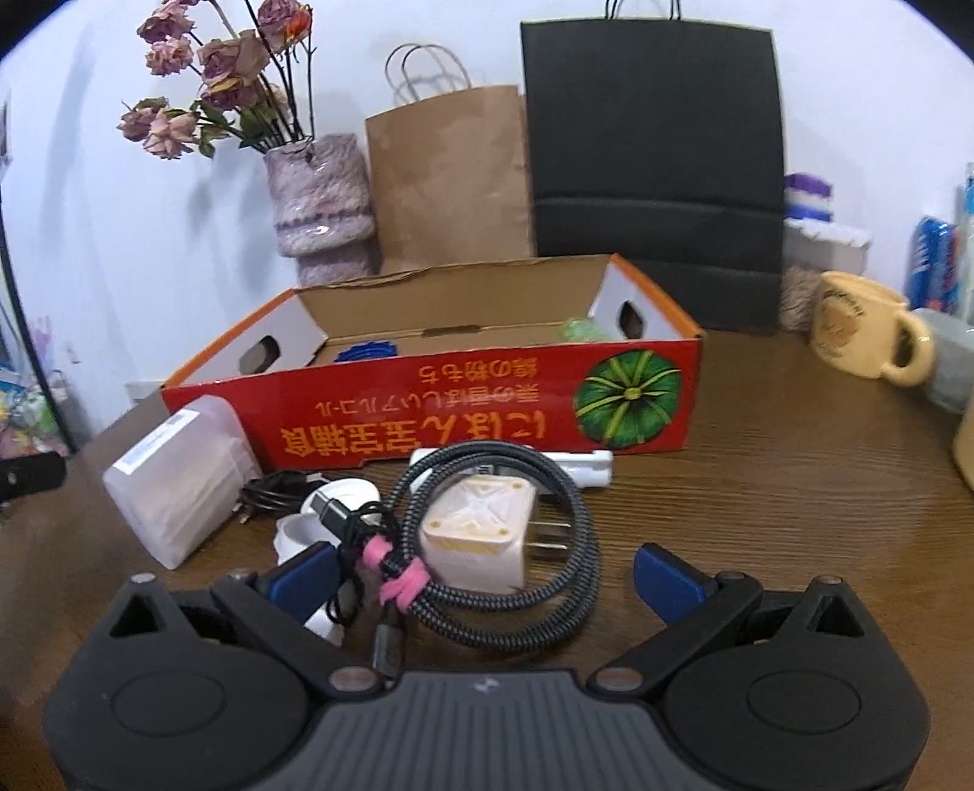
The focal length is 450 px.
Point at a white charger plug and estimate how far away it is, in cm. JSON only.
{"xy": [481, 536], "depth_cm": 16.8}
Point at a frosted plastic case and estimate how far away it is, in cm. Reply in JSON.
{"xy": [177, 481], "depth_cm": 19.4}
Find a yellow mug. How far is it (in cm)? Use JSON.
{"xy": [865, 329], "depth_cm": 28.5}
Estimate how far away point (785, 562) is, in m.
0.171
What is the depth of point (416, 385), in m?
0.229
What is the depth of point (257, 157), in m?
0.554
